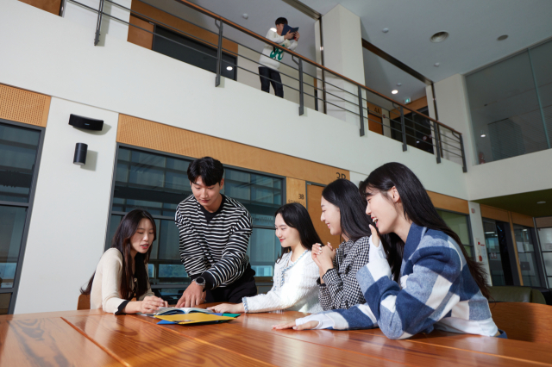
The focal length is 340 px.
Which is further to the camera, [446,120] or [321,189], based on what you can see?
[446,120]

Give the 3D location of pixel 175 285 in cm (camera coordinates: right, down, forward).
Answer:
(-100, 102, 343)

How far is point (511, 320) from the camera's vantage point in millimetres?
1239

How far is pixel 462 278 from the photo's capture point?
37.7 inches

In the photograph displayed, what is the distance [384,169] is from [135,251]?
1.52m

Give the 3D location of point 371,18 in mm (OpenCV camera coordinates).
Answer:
(1682, -2915, 6074)

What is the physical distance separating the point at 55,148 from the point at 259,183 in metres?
2.10

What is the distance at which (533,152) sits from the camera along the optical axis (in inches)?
249

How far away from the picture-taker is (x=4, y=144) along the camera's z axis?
2754 mm

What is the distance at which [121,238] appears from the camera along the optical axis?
1940 mm

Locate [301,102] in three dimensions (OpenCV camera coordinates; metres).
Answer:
(0.34, -1.08, 4.61)

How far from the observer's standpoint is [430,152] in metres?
7.91

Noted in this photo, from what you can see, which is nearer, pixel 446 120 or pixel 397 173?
pixel 397 173

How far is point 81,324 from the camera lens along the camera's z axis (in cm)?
109

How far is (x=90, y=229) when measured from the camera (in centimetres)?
293

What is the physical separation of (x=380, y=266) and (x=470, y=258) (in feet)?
0.96

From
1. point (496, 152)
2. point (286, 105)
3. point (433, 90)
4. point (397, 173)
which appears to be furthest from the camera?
point (433, 90)

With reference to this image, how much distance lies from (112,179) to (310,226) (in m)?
2.05

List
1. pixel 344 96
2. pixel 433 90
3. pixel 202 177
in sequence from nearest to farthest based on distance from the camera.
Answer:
pixel 202 177 < pixel 344 96 < pixel 433 90

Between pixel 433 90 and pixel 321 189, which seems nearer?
pixel 321 189

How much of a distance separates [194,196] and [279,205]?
7.28 ft

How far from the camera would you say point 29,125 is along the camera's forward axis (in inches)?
111

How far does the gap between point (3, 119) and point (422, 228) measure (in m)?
3.17
